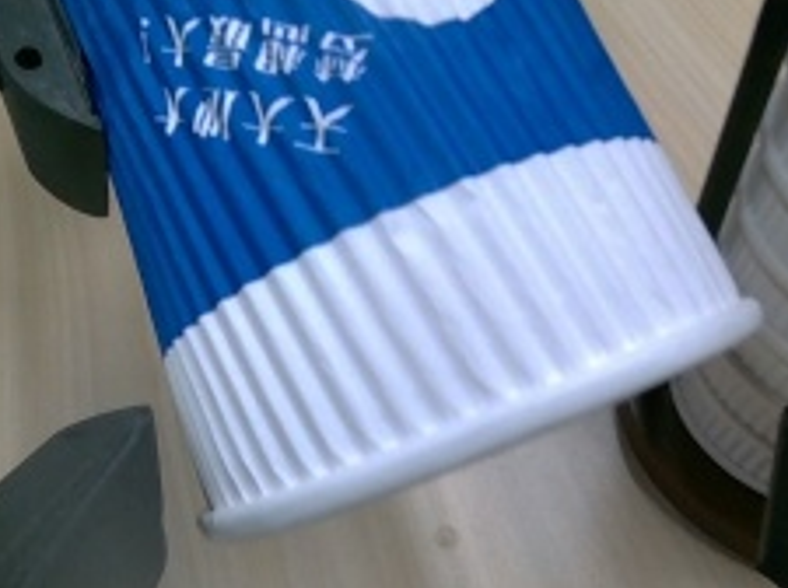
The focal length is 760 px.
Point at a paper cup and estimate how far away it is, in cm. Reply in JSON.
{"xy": [436, 267], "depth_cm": 7.0}
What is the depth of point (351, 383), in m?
0.072
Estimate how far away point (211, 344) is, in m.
0.078
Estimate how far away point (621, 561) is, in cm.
19.4
